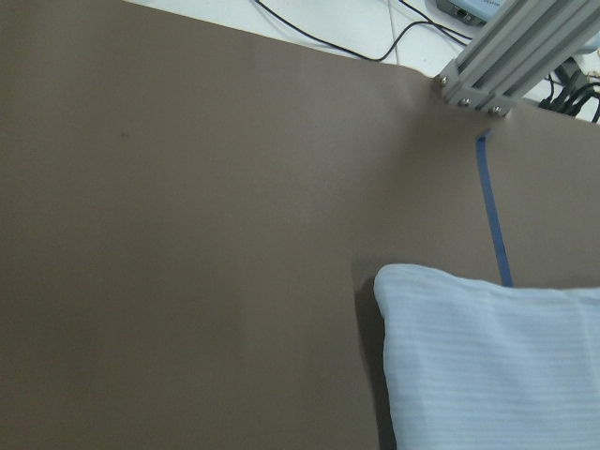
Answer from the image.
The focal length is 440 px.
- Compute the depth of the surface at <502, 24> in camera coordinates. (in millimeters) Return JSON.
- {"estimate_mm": 324}
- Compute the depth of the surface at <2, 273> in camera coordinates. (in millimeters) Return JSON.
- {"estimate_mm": 218}
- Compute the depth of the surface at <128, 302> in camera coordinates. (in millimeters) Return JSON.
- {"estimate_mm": 232}
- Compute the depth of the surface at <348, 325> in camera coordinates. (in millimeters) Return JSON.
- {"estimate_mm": 268}
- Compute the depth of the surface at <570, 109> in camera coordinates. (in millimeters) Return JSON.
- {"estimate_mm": 555}
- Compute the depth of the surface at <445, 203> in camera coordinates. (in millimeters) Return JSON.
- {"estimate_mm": 334}
